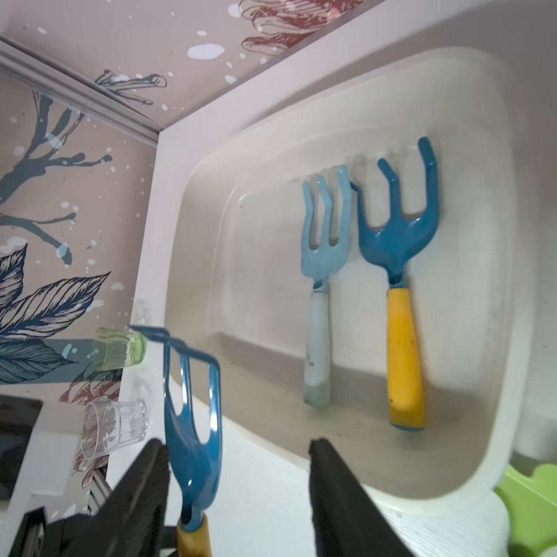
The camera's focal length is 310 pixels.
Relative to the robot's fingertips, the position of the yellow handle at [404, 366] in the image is higher.
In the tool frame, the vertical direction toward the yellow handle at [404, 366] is down.
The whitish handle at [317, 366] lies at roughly 0.30 m from the camera.
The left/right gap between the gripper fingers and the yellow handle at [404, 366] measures 0.13 m to the right.
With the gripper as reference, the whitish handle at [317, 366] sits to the right.
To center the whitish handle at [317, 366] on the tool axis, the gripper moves 0.08 m to the right and 0.12 m down.
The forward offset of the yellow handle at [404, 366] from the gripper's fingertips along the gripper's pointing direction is 0.13 m.
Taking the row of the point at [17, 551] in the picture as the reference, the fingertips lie above it.
